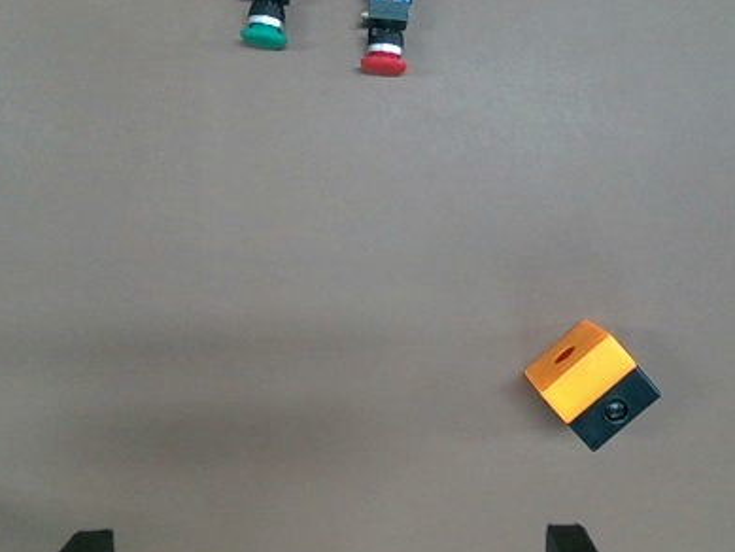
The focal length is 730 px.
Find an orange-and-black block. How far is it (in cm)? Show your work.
Location: (588, 375)
Edges: (557, 342), (627, 424)
Size in pixels = sqrt((627 - 557)^2 + (424 - 342)^2) = 108 px
Actual size ≈ 8.9 cm
Depth = focal length * actual size / size in pixels = 730 * 8.9 / 108 = 60.2 cm
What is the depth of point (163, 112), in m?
0.627
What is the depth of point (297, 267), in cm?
64.1
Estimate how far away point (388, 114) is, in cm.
62.7
